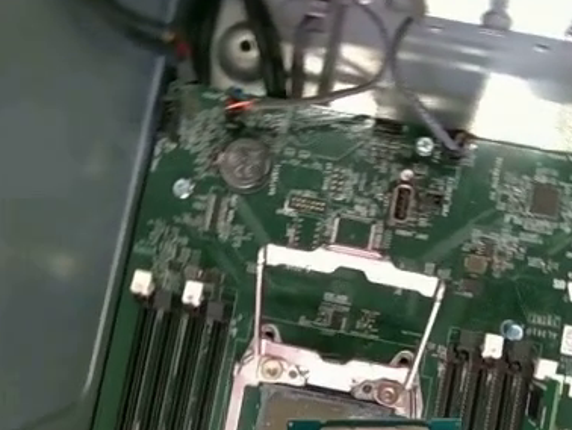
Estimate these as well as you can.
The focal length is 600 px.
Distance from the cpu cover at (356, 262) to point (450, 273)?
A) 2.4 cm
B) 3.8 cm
B
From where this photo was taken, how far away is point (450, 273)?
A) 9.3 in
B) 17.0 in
A
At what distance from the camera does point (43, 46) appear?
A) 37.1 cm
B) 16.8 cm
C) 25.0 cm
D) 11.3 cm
B
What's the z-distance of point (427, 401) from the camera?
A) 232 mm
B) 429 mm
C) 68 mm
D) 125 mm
A
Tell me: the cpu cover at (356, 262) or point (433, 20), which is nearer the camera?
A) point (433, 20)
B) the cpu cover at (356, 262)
A
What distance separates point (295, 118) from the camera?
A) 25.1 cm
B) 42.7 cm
A
